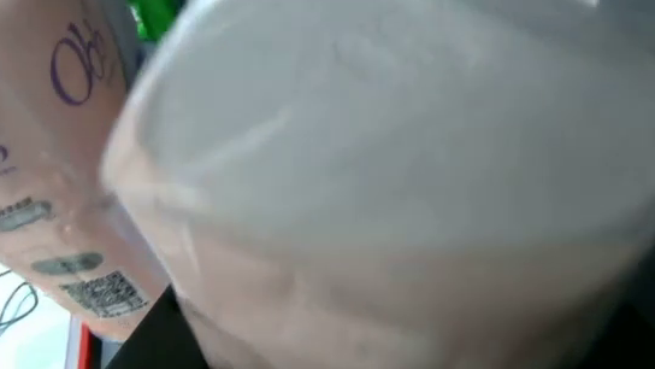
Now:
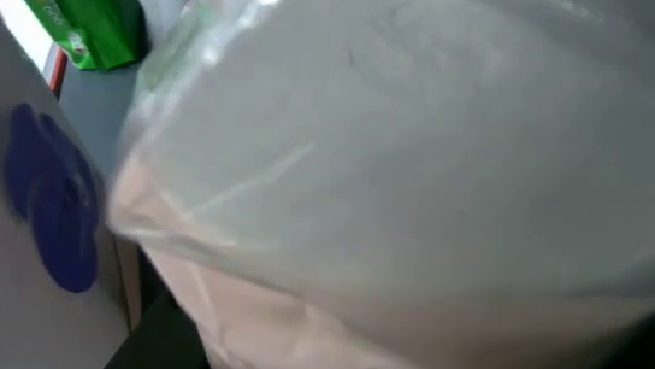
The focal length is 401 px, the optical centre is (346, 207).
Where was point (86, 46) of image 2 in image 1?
[139, 18]
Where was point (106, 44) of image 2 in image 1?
[157, 15]
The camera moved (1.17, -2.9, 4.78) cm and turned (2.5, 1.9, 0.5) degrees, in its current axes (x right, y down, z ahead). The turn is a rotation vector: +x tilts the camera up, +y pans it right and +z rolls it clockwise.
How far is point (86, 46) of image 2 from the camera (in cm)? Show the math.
Match in image 1: (139, 18)
Lens distortion: small
With the camera's turn undone = (139, 18) rotated by (-2.5, -1.9, -0.5) degrees = (125, 38)
Parallax in x = 125 - 86 = 39 px
Pixels from centre = 125 - 346 = -221 px
Depth = (focal length × move right - pixels from centre × move ahead) / parallax = (401 × 1.17 - (-221) × 4.78) / 39 = (469.17 - (-1056.38)) / 39 = 1525.55 / 39 = 39.1 cm
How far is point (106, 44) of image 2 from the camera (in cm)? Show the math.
Match in image 1: (157, 15)
Lens distortion: small
With the camera's turn undone = (157, 15) rotated by (-2.5, -1.9, -0.5) degrees = (143, 35)
Parallax in x = 143 - 106 = 37 px
Pixels from centre = 143 - 346 = -203 px
Depth = (focal length × move right - pixels from centre × move ahead) / parallax = (401 × 1.17 - (-203) × 4.78) / 37 = (469.17 - (-970.34)) / 37 = 1439.51 / 37 = 38.9 cm
